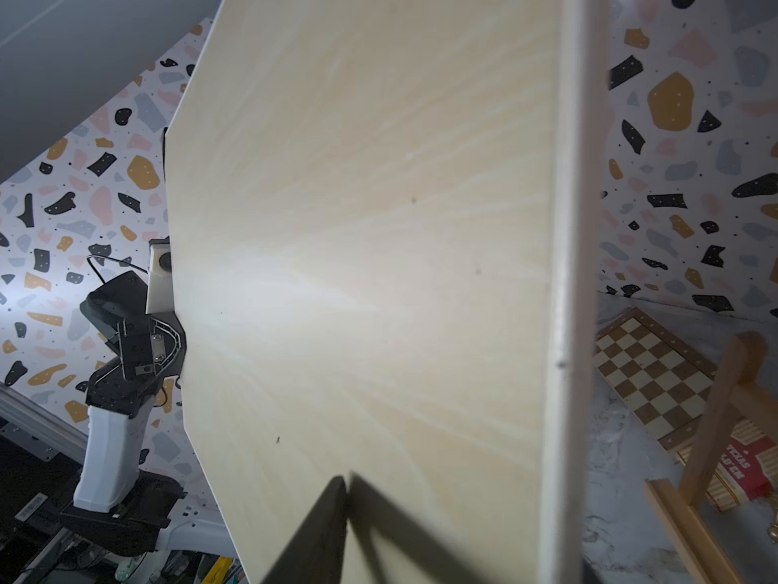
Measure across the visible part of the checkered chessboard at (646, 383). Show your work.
Physical size ≈ 12.1 cm
Edge pixels: (624, 402), (689, 348)
Size in pixels = √((689 − 624)² + (402 − 348)²) = 85 px
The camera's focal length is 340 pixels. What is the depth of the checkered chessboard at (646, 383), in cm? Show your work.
Depth = focal length × physical size ÷ size in pixels = 340 × 12.1 ÷ 85 = 48.4 cm
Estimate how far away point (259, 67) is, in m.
0.12
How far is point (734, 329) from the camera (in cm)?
51.1
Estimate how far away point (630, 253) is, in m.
0.62
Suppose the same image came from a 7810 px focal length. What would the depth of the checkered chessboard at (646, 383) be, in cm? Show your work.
Depth = focal length × physical size ÷ size in pixels = 7810 × 12.1 ÷ 85 = 1111.8 cm
